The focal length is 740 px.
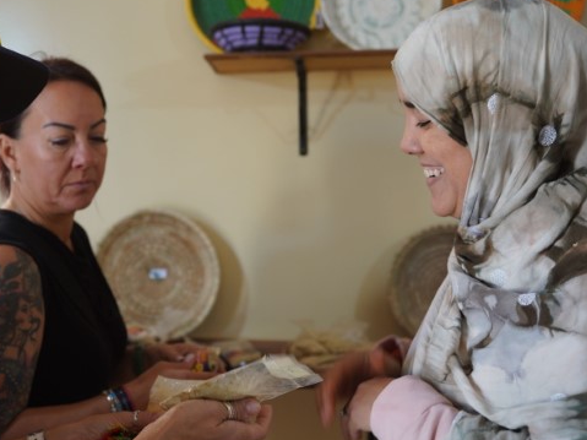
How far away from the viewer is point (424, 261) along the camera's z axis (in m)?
2.50

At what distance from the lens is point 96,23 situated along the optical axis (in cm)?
264

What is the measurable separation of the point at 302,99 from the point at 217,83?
0.32 metres

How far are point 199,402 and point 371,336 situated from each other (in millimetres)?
1408

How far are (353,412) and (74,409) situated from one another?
0.58m

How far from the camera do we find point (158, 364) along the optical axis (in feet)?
5.84

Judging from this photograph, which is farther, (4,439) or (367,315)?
(367,315)

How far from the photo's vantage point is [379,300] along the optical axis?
103 inches

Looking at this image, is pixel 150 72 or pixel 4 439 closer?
pixel 4 439

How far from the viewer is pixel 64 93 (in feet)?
5.67

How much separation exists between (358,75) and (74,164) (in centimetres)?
122

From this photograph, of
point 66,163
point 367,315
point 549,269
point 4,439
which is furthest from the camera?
point 367,315

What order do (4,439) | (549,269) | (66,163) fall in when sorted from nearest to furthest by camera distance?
1. (549,269)
2. (4,439)
3. (66,163)

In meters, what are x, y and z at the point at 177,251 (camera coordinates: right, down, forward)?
(-0.41, 0.11, 2.58)

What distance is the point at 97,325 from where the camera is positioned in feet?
5.44

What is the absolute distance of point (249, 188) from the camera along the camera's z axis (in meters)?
2.64

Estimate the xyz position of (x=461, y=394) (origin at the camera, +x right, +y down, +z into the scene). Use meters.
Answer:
(0.26, 0.27, 1.19)

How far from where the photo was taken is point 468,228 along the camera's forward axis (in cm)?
120

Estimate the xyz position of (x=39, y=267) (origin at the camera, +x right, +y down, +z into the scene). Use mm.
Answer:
(-535, 101, 1516)

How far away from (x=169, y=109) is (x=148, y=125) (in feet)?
0.32

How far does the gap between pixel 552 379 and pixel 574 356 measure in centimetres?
4

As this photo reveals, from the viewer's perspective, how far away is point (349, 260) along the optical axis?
8.62ft

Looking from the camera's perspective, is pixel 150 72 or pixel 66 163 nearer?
pixel 66 163
